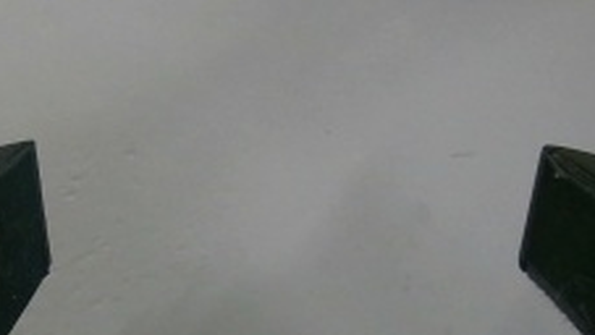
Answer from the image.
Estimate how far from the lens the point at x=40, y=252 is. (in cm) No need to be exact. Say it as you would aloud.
Nine centimetres
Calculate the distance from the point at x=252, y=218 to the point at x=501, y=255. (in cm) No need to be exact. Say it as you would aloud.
Six centimetres
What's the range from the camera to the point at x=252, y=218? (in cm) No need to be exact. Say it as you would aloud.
Fifteen centimetres
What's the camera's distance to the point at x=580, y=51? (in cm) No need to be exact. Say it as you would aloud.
Nineteen centimetres
